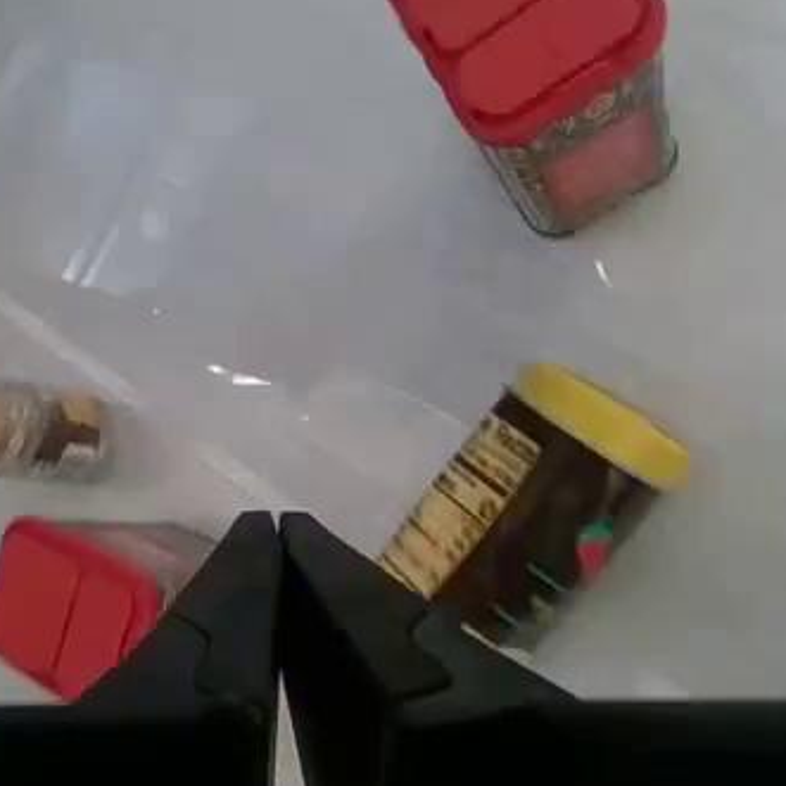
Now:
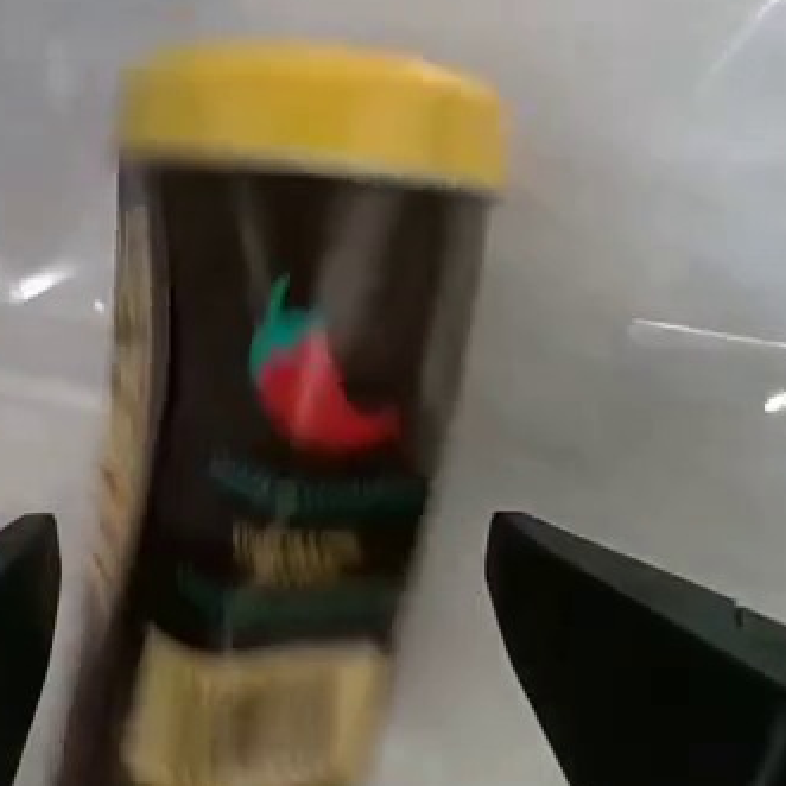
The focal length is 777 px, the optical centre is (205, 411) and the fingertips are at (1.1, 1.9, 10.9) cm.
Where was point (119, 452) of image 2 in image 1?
[444, 526]
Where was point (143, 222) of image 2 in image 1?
[513, 431]
